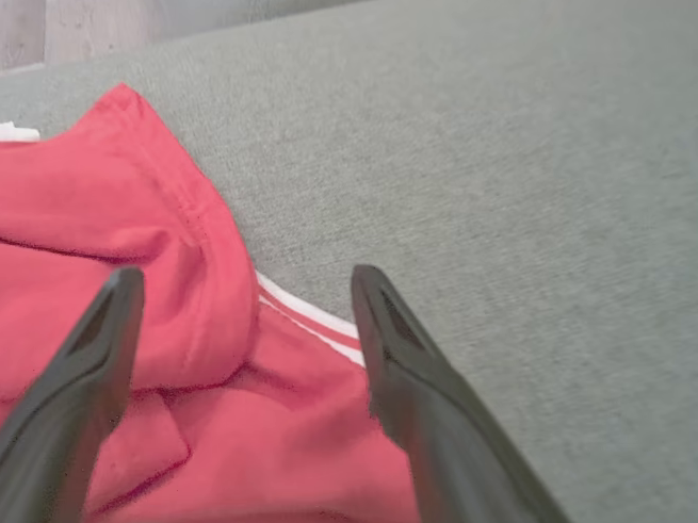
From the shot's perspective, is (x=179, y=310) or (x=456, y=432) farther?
(x=179, y=310)

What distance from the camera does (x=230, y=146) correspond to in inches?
9.04

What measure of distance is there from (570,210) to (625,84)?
3.80 inches

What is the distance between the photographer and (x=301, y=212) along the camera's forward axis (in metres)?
0.204

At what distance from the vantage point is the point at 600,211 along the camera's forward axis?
0.211 m

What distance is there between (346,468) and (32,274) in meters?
0.102

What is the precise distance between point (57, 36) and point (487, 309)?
1206 millimetres

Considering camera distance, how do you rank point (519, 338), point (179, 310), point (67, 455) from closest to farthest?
point (67, 455) → point (179, 310) → point (519, 338)

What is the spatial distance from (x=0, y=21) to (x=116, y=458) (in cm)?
136.8

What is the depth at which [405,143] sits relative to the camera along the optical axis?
23.3cm

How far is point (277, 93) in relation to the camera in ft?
0.857

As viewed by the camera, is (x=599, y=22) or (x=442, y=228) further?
(x=599, y=22)

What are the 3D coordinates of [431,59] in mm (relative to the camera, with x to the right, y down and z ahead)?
(42, -107, 282)

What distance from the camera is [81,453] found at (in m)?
0.067

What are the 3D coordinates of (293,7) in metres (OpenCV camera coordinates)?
(-0.050, -0.236, 0.474)

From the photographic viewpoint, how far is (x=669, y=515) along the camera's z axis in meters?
0.150

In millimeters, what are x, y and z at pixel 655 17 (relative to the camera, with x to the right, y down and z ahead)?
(169, -136, 315)

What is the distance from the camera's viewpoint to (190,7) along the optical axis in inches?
22.18

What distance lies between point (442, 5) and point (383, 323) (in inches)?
11.74

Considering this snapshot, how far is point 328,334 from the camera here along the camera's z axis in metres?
0.165

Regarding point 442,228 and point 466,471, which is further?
point 442,228

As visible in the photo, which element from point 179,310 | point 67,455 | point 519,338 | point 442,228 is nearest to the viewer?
point 67,455

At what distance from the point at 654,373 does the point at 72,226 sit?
18.5 centimetres
